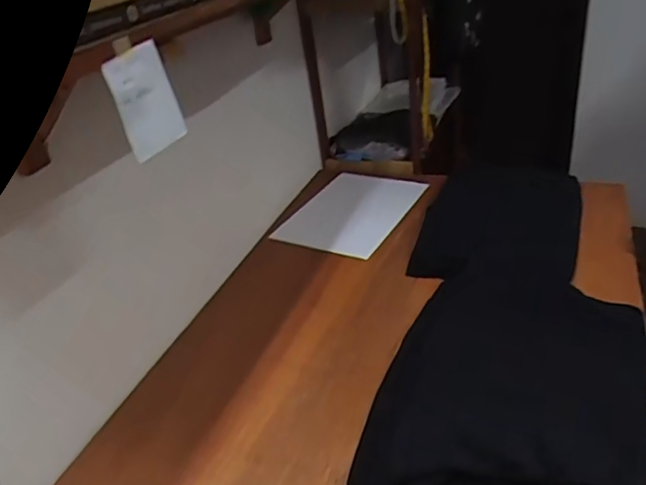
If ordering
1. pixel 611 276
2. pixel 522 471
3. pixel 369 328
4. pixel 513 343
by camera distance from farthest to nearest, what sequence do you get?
pixel 611 276 → pixel 369 328 → pixel 513 343 → pixel 522 471

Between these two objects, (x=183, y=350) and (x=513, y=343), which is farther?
(x=183, y=350)

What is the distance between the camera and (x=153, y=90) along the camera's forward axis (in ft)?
1.89

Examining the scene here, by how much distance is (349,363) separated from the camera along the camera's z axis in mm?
1034

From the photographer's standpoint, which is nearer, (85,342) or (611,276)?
(85,342)

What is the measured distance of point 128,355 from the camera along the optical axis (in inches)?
43.33

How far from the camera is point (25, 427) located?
978mm

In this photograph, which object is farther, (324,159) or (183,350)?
(324,159)

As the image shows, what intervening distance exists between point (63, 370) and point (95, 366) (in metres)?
0.06

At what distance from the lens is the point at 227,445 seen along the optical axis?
3.015 feet

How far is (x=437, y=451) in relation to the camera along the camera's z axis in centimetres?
71.1

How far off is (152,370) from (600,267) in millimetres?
1015

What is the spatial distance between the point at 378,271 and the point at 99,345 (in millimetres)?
600

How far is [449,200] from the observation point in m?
1.48

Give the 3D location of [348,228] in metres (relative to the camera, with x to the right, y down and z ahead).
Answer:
(0.079, -0.045, 1.730)

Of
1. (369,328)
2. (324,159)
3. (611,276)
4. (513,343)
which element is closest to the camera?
(513,343)

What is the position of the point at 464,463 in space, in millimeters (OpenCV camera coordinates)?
(181, 282, 703)

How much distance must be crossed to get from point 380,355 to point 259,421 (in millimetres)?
271

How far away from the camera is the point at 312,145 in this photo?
175.2cm

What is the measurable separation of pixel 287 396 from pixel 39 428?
457mm

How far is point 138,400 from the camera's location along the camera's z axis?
1.02 m

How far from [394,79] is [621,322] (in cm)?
150.9

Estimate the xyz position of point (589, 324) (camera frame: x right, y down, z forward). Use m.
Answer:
(0.464, 0.142, 0.962)
